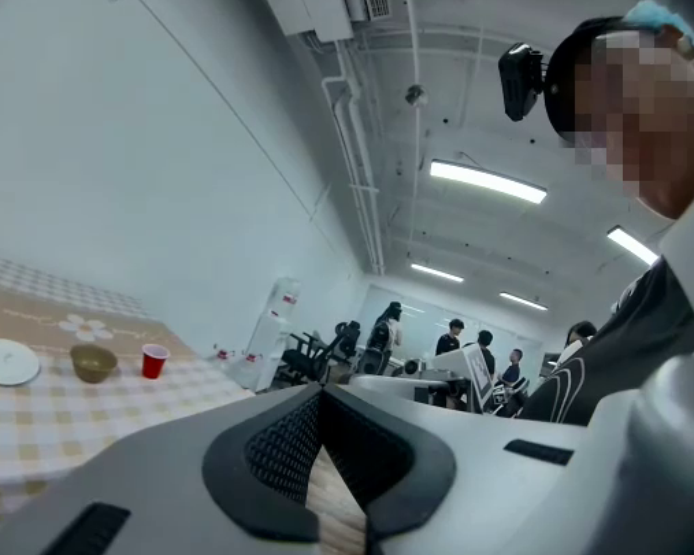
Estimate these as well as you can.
Q1. how much deeper in the frame is the spot at pixel <285, 214> than the spot at pixel <226, 189>
Give it in m.
A1. by 0.70 m

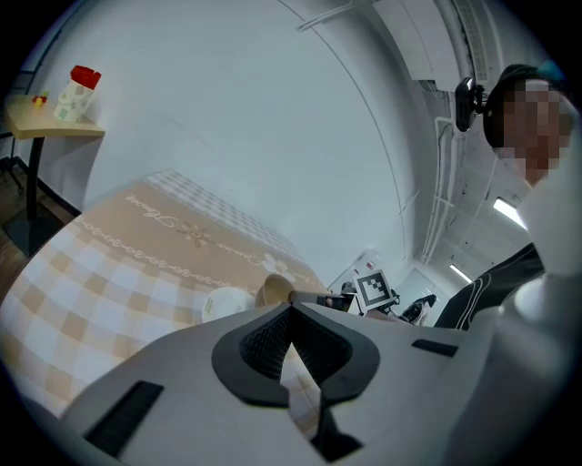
Q2. how much deeper in the frame is the spot at pixel <306, 236> than the spot at pixel <270, 196>
Give it in m.
A2. by 0.34 m

